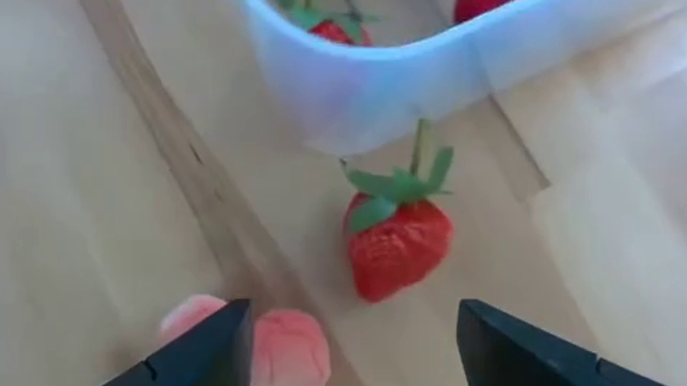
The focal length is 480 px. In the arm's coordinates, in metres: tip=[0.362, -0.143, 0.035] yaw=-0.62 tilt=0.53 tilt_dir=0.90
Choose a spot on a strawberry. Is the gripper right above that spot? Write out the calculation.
Strawberry: pixel (394, 241)
Spot straight below the gripper: (354, 321)
Error right in the picture ≈ 0.008 m
Error up in the picture ≈ 0.021 m
Picture right, in the arm's axes = (cos(yaw), sin(yaw)) = (cos(-0.62), sin(-0.62)) = (0.814, -0.581)
Picture up, in the arm's axes = (-sin(yaw), cos(yaw)) = (0.581, 0.814)
Move = error right * picture right + error up * picture up = 0.008 * (0.814, -0.581) + 0.021 * (0.581, 0.814) = (0.019, 0.012) m
New position = tip + move = (0.362, -0.143) + (0.019, 0.012) = (0.381, -0.131) m
Distance to move = sqrt(0.019^2 + 0.012^2) = 0.022 m
Lined up (within 0.02 m)? 0.022 >= 0.02, so no
